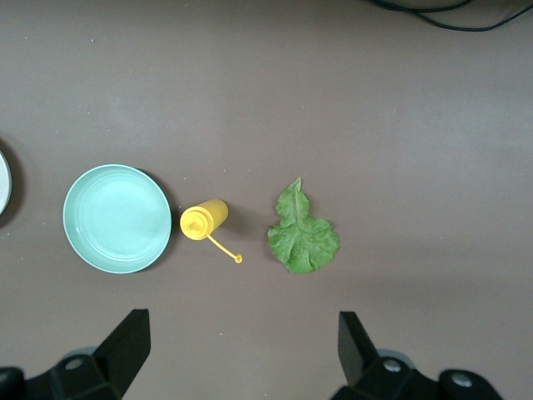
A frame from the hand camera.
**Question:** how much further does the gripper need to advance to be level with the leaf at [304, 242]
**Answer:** Still 41.0 centimetres.

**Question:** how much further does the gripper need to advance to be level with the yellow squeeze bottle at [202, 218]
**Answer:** Still 27.9 centimetres.

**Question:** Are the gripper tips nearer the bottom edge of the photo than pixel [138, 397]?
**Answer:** No.

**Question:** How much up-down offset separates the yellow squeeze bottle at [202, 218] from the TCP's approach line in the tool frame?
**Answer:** Go 0.4 centimetres up.

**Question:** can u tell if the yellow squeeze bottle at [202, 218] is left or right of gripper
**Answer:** Left!

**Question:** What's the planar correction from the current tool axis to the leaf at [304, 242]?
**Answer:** The sideways and vertical offset from the gripper's axis to the leaf at [304, 242] is 7.9 centimetres to the right and 6.1 centimetres down.

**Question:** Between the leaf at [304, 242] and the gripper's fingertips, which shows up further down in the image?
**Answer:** In the image, the gripper's fingertips appear further down.

